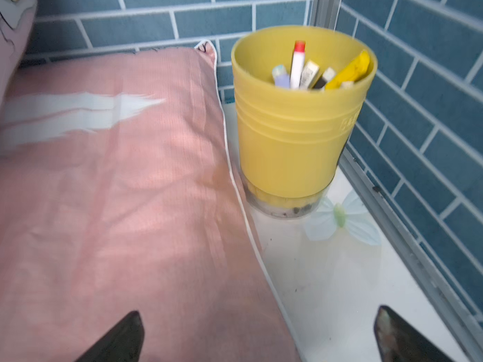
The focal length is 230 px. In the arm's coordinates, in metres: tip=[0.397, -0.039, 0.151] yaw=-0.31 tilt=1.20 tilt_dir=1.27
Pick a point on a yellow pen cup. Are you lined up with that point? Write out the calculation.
Yellow pen cup: at (294, 131)
Spot straight below the gripper: (250, 342)
Error right in the picture: about 0.033 m
Error up in the picture: about 0.120 m
Picture right, in the arm's axes = (cos(yaw), sin(yaw)) = (cos(-0.31), sin(-0.31)) = (0.952, -0.305)
Picture up, in the arm's axes = (-sin(yaw), cos(yaw)) = (0.305, 0.952)
Move = error right * picture right + error up * picture up = 0.033 * (0.952, -0.305) + 0.120 * (0.305, 0.952) = (0.068, 0.104) m
New position = tip + move = (0.397, -0.039) + (0.068, 0.104) = (0.465, 0.065) m
Length of the move = sqrt(0.068^2 + 0.104^2) = 0.124 m
Lined up (within 0.02 m)? 0.124 >= 0.02, so no
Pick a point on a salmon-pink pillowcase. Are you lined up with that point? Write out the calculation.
Salmon-pink pillowcase: at (131, 222)
Spot straight below the gripper: (250, 342)
Error right in the picture: about -0.089 m
Error up in the picture: about 0.069 m
Picture right, in the arm's axes = (cos(yaw), sin(yaw)) = (cos(-0.31), sin(-0.31)) = (0.952, -0.305)
Picture up, in the arm's axes = (-sin(yaw), cos(yaw)) = (0.305, 0.952)
Move = error right * picture right + error up * picture up = -0.089 * (0.952, -0.305) + 0.069 * (0.305, 0.952) = (-0.064, 0.093) m
New position = tip + move = (0.397, -0.039) + (-0.064, 0.093) = (0.333, 0.054) m
Length of the move = sqrt((-0.064)^2 + 0.093^2) = 0.113 m
Lined up (within 0.02 m)? 0.113 >= 0.02, so no
